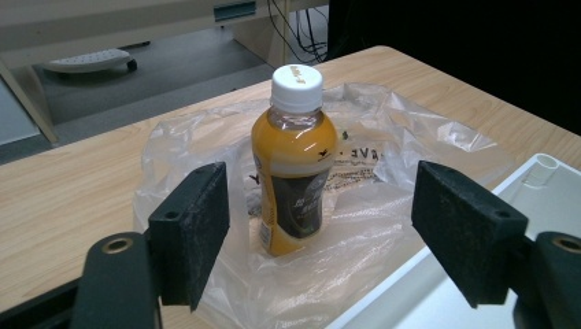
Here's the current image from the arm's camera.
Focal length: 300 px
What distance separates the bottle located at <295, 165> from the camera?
about 18.2 centimeters
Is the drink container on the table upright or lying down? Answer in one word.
Upright
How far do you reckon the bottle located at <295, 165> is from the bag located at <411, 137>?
about 18.7 centimeters
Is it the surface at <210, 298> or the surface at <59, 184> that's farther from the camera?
the surface at <59, 184>
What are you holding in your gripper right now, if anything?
Nothing, the gripper is open
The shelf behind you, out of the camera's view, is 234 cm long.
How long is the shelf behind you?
The shelf behind you is 234 cm long.
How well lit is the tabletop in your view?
Well lit, with even indoor light
